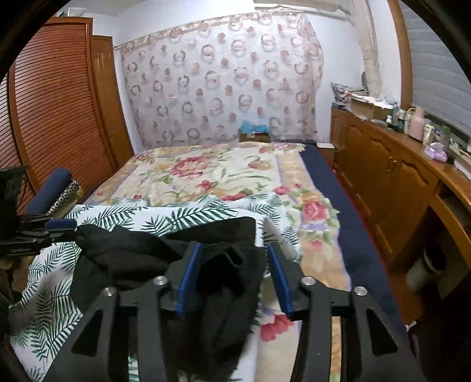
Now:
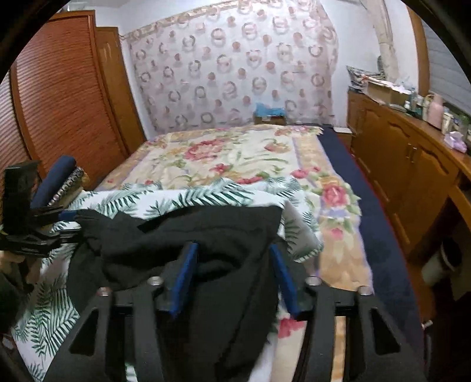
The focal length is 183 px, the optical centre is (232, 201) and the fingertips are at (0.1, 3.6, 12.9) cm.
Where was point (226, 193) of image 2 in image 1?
[213, 211]
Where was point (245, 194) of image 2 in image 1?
[229, 212]
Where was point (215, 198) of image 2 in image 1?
[203, 215]
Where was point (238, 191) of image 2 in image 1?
[223, 209]
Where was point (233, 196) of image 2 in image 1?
[219, 213]
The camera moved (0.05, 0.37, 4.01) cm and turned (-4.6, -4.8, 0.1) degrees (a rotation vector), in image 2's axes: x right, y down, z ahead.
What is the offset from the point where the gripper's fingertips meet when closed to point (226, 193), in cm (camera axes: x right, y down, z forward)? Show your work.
Match in image 1: (213, 211)
Lens distortion: small
Without the rotation = (213, 211) rotated by (4.6, 4.8, -0.1) degrees = (228, 196)
Shift in y = 196 - 193 = 3 px, too small to triangulate
Depth by eye ≈ 31.3 cm
Right of the camera = (x - centre x) · depth / focal length = (226 - 232) · 31.3 / 183 = -1.0 cm
Down from the camera = (y - centre y) · depth / focal length = (193 - 201) · 31.3 / 183 = -1.4 cm
From the fingertips = (right, down, depth) - fingertips = (-1.0, -1.4, 31.3) - (0.1, 3.6, 12.9) = (-1.1, -5.0, 18.4) cm
Would the fingertips close on that exact spot? no
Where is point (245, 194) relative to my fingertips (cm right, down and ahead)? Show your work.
Match in image 1: (229, 212)
Lens distortion: small
Without the rotation = (229, 212) rotated by (4.6, 4.8, -0.1) degrees = (244, 197)
Shift in y = 197 - 194 = 3 px, too small to triangulate
Depth by eye ≈ 30.9 cm
Right of the camera = (x - centre x) · depth / focal length = (245 - 232) · 30.9 / 183 = 2.2 cm
Down from the camera = (y - centre y) · depth / focal length = (194 - 201) · 30.9 / 183 = -1.2 cm
From the fingertips = (right, down, depth) - fingertips = (2.2, -1.2, 30.9) - (0.1, 3.6, 12.9) = (2.1, -4.8, 18.0) cm
Would the fingertips close on that exact spot? no
